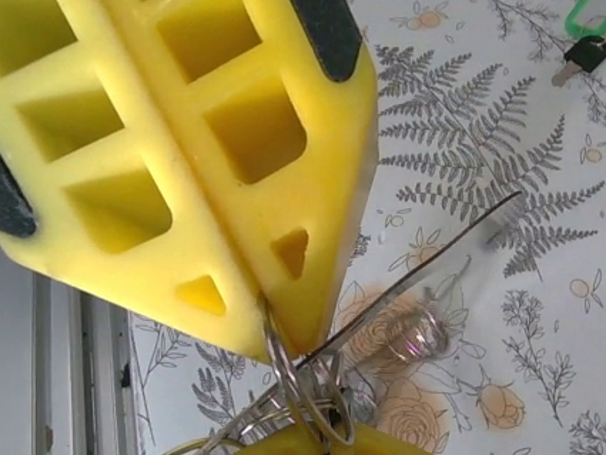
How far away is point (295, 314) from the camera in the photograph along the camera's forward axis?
0.07 meters

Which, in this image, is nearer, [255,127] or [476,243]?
[255,127]

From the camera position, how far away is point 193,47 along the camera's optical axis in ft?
0.23

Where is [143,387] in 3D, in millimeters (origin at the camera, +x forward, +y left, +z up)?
(247, 71, -71)

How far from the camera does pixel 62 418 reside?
9.75 inches

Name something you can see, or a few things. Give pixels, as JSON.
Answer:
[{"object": "keyring", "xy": [304, 385]}]

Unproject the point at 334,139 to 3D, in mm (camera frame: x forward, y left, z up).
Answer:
(68, -4, 11)

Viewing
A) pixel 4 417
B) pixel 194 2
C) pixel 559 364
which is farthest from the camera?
pixel 4 417

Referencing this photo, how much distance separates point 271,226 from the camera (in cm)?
6.9

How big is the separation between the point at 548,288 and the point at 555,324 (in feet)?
0.05

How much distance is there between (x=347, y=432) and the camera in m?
0.08

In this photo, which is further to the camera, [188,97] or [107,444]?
[107,444]

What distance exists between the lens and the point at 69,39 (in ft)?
0.24

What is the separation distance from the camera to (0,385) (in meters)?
0.26

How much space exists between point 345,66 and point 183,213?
0.03m

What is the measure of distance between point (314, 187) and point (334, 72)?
0.046 feet

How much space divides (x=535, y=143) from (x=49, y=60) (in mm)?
262

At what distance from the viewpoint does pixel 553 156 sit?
10.87 inches
